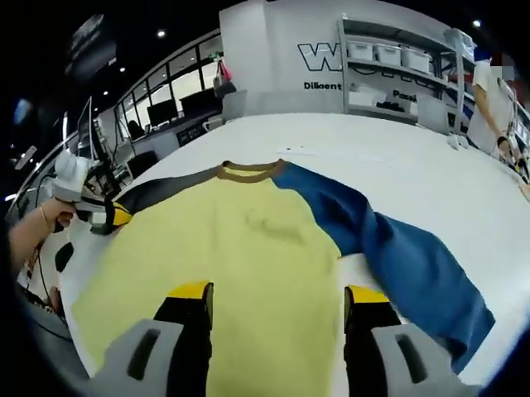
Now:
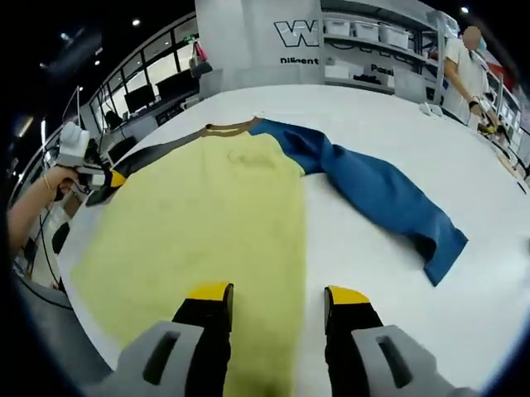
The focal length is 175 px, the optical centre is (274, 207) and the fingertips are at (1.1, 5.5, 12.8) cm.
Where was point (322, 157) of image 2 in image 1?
[363, 232]
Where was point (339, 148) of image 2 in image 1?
[385, 224]
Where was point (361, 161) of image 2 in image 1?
[408, 242]
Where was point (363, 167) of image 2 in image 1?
[410, 251]
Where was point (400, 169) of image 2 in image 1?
[444, 242]
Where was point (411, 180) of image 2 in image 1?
[453, 254]
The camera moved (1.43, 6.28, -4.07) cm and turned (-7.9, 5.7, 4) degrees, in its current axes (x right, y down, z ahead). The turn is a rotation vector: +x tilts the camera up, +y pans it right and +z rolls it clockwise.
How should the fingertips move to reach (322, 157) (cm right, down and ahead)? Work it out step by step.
Match in image 1: (363, 232)
Lens distortion: too large to triangulate
Estimated depth ~ 20.7 cm
Right of the camera ~ 5.9 cm
Down from the camera ~ -6.2 cm
Offset = (right, down, depth) - fingertips = (5.9, -6.2, 20.7) - (1.1, 5.5, 12.8) = (4.8, -11.7, 7.9) cm
Between the fingers? no
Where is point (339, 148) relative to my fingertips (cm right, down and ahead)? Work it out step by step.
Match in image 1: (385, 224)
Lens distortion: too large to triangulate
Estimated depth ~ 20.3 cm
Right of the camera ~ 8.1 cm
Down from the camera ~ -7.5 cm
Offset = (right, down, depth) - fingertips = (8.1, -7.5, 20.3) - (1.1, 5.5, 12.8) = (7.0, -13.0, 7.5) cm
Between the fingers? no
